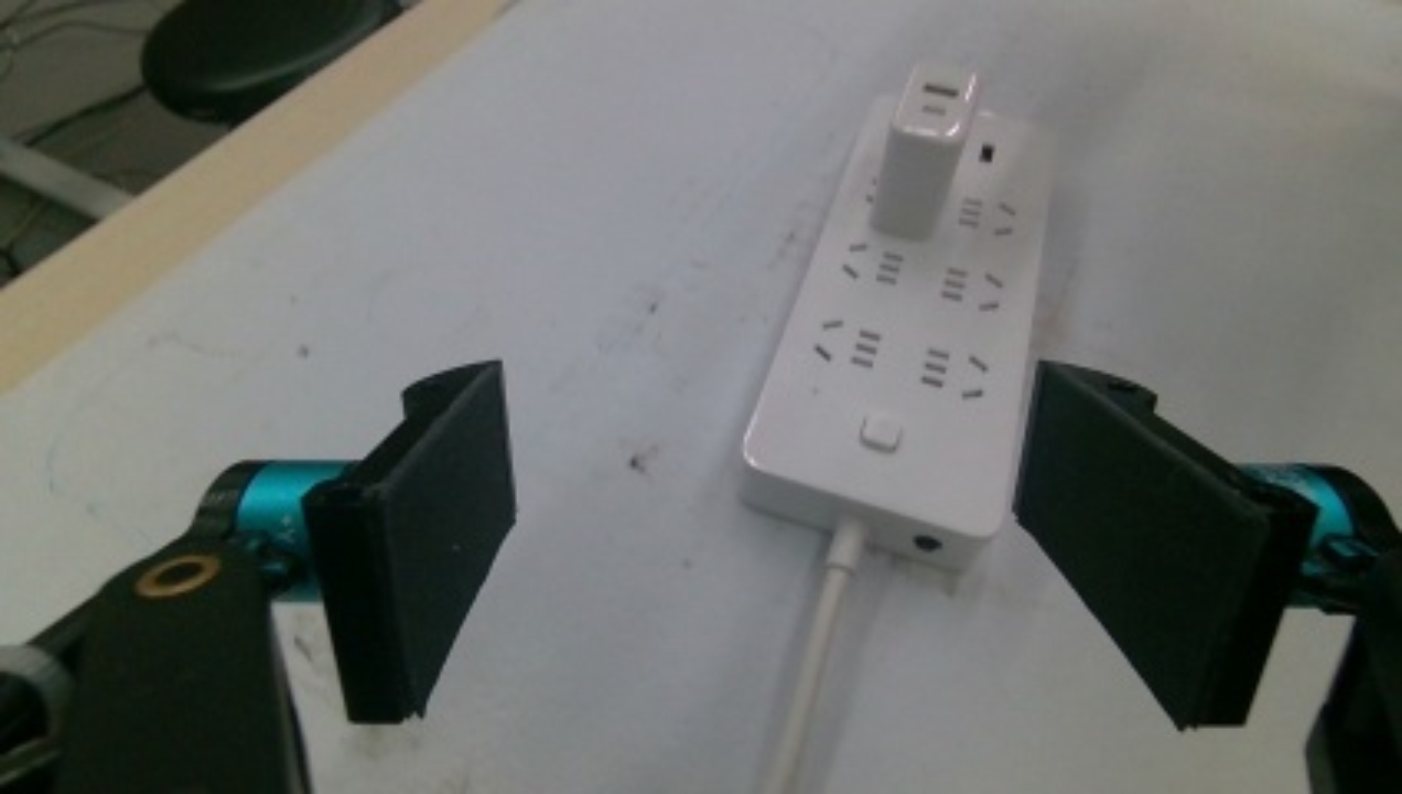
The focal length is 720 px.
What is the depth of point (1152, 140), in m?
0.37
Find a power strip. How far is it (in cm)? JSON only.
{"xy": [884, 425], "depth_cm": 24.1}
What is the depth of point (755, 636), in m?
0.23
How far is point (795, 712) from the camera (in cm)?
21.3
